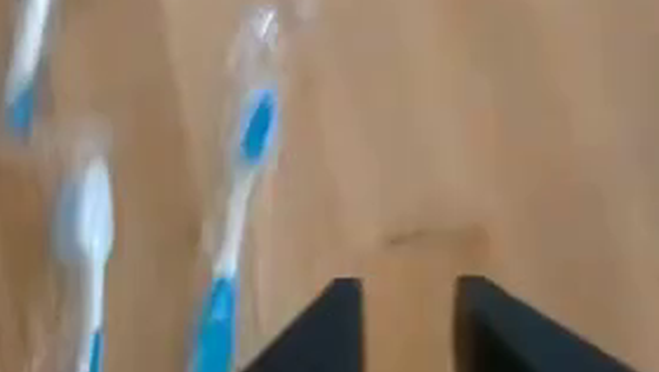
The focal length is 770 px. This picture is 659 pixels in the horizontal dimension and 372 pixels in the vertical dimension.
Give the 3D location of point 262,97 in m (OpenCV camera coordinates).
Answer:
(-0.023, -0.030, 0.266)

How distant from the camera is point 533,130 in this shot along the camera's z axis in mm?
256

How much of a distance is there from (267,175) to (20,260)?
0.088 metres

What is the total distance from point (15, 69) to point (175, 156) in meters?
0.069

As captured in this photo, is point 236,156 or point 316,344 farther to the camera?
point 236,156

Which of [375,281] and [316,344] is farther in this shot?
[375,281]

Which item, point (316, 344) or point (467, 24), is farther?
point (467, 24)

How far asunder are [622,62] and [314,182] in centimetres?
11.3

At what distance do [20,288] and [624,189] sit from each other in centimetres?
20.3

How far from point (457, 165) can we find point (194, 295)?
0.318 feet

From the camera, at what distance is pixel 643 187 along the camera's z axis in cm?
24.9

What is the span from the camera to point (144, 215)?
26.0 centimetres

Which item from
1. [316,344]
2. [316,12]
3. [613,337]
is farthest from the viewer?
[316,12]

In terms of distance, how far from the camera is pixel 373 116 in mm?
261

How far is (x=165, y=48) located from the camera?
0.896 feet

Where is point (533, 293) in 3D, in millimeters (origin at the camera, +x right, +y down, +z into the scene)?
(65, 34, 244)

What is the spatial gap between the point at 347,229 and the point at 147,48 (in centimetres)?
9.7

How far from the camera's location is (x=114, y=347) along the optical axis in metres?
0.252

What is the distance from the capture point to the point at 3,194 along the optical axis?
265 mm

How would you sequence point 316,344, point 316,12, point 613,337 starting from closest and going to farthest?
point 316,344 < point 613,337 < point 316,12

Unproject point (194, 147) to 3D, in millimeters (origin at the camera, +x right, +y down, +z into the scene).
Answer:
(-46, -13, 264)

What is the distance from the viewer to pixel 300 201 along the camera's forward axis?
257 mm

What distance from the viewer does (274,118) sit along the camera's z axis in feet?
0.865
